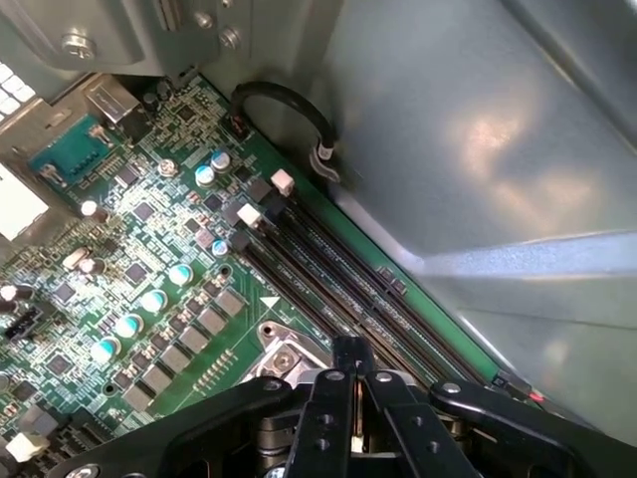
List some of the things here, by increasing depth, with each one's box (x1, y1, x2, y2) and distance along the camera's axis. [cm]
black cable: [230, 82, 336, 160], 12.8 cm
green motherboard: [0, 77, 497, 448], 16.4 cm

